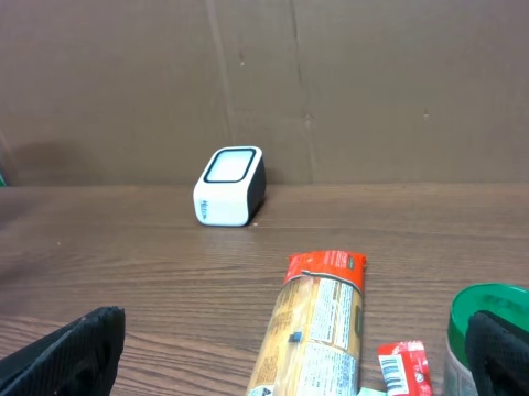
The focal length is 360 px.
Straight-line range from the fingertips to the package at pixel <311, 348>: 20 centimeters.
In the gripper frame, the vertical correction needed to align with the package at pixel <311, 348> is 15 centimeters down.
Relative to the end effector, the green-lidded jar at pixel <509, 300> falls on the right.
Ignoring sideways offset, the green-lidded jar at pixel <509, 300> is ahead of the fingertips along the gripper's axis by 11 centimeters.
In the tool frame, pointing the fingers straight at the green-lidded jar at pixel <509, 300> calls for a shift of 14 centimeters to the right and 9 centimeters down.
